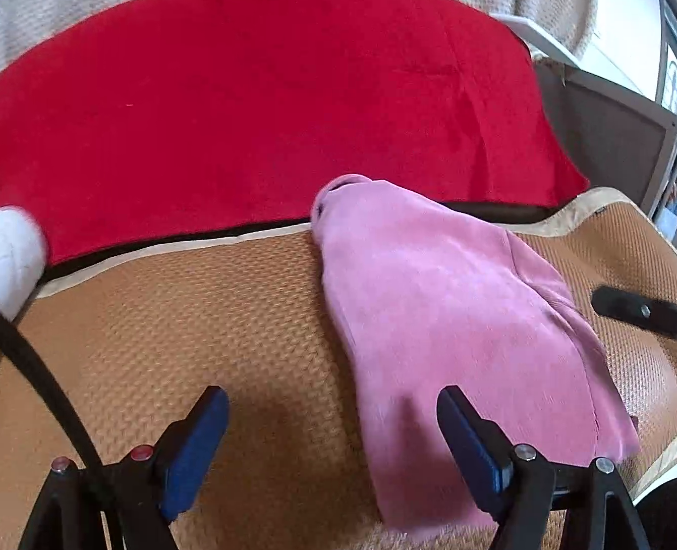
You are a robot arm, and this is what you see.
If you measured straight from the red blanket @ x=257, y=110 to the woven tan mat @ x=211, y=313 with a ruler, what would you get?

33.7 cm

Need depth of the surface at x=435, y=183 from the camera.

51.4 cm

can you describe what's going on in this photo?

a piece of folded pink fabric lies on a tan woven surface, with a big red cloth draped behind it. dark gripper fingers with blue inner pads reach in from the bottom, and there's a rounded white thing at the left edge. a dark panel and some clutter show at the upper right.

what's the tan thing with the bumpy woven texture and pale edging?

it looks like a woven mat or cover spread over the surface.

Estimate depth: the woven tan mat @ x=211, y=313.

29.1 cm

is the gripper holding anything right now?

no, it looks empty

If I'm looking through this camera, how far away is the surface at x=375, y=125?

48.1 cm

